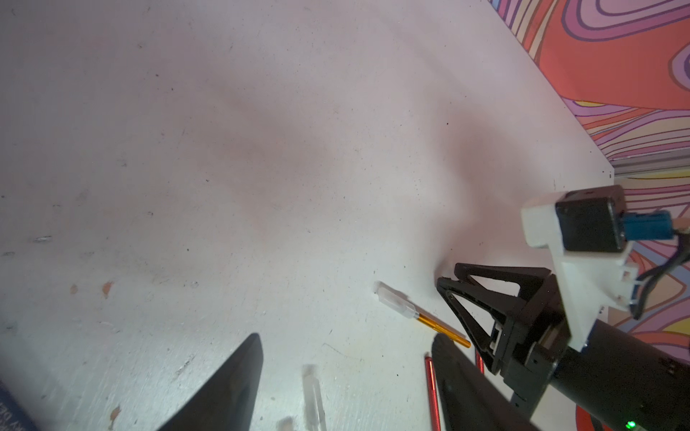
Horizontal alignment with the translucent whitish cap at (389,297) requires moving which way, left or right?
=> right
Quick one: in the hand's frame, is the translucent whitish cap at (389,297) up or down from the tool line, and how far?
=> down: 77 millimeters
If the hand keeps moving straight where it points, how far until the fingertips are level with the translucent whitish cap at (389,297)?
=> about 102 millimeters
